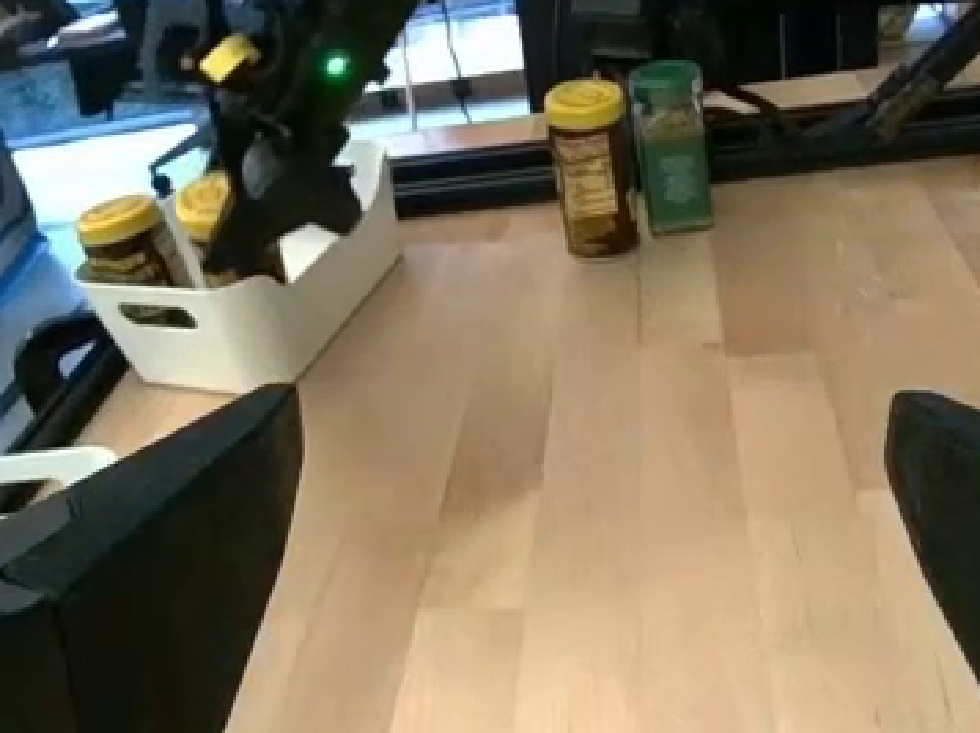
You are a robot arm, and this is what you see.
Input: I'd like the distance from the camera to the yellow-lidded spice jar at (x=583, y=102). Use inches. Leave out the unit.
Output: 21.3
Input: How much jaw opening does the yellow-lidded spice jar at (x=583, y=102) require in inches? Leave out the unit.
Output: 1.9
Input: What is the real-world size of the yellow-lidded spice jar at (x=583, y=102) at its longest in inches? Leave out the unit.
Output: 4.4
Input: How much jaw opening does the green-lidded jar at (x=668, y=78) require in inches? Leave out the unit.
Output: 1.7
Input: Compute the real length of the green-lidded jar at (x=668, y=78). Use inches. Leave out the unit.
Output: 4.3
